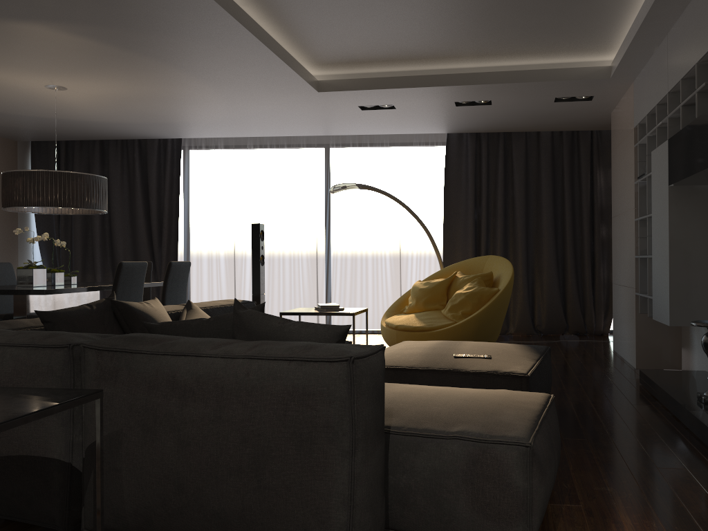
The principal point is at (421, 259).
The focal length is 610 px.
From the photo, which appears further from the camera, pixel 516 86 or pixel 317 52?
pixel 516 86

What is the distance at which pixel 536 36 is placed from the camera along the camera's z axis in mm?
4711

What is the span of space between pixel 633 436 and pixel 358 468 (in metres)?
2.02

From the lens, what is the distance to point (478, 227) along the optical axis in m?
7.61

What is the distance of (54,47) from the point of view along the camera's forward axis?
4.35m

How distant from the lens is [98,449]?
189cm

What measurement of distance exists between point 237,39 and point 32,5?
1200 millimetres

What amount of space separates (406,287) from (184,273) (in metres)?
3.05

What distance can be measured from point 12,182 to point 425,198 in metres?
4.52

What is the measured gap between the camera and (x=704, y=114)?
3.40 metres

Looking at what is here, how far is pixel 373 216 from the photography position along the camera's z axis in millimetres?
7973

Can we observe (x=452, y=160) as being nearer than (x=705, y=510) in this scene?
No

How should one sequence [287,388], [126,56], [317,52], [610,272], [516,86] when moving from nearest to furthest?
1. [287,388]
2. [126,56]
3. [317,52]
4. [516,86]
5. [610,272]

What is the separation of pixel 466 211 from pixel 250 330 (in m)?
5.48

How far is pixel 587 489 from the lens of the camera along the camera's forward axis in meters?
2.53

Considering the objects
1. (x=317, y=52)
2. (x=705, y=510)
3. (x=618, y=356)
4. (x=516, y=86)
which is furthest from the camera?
(x=618, y=356)

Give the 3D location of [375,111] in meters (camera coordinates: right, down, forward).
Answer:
(-0.47, -1.53, 6.30)

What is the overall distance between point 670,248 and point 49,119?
6364mm

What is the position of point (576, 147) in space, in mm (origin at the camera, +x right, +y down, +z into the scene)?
(1916, -1378, 7492)

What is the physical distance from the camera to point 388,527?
2.08 m

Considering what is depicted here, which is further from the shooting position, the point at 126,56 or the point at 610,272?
the point at 610,272

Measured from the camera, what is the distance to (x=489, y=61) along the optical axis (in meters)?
5.30

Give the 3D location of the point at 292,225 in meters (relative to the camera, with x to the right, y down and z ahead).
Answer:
(-1.69, -0.44, 7.99)
